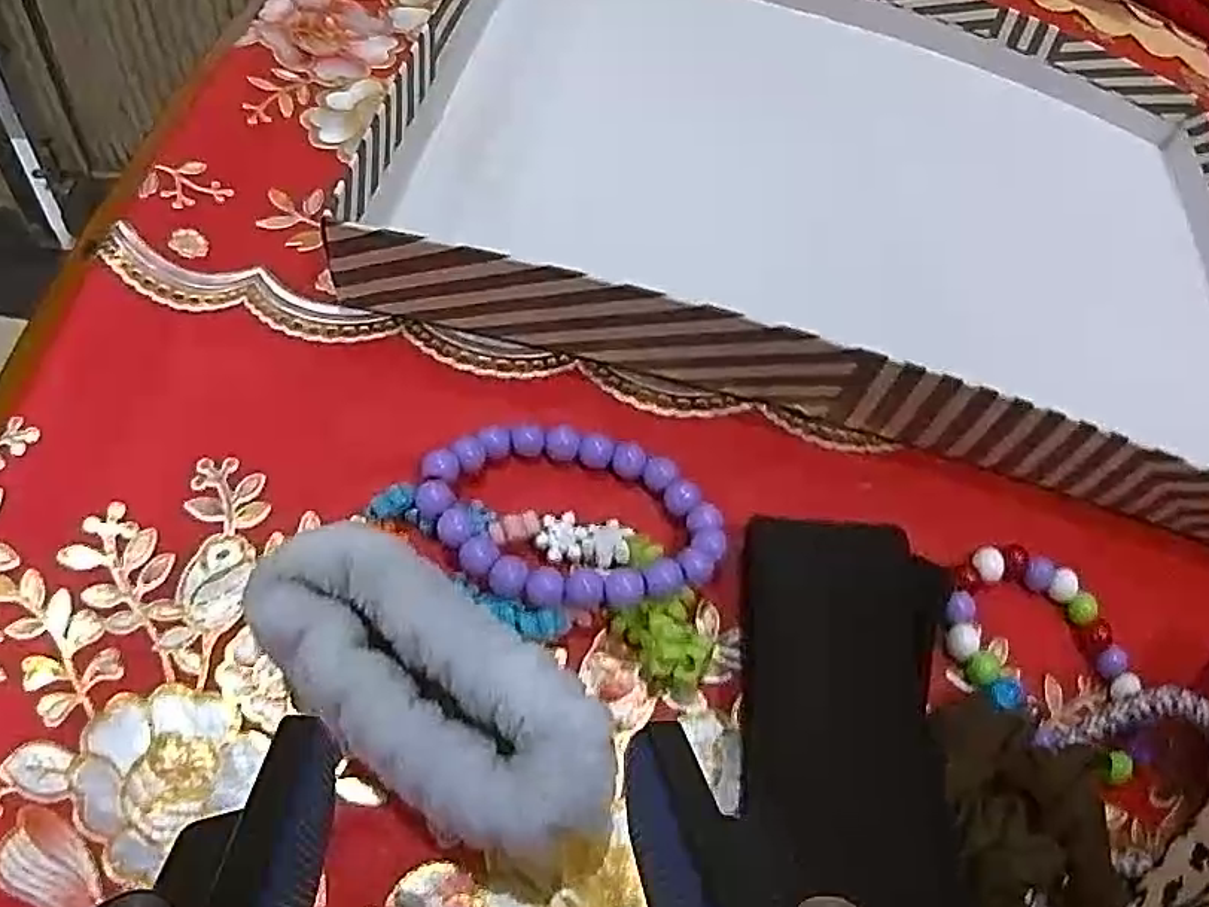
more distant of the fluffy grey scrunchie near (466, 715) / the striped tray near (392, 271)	striped tray
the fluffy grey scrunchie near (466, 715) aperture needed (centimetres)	3.7
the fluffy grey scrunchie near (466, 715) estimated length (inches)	3.4
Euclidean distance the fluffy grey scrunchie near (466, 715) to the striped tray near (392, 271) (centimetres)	12.7
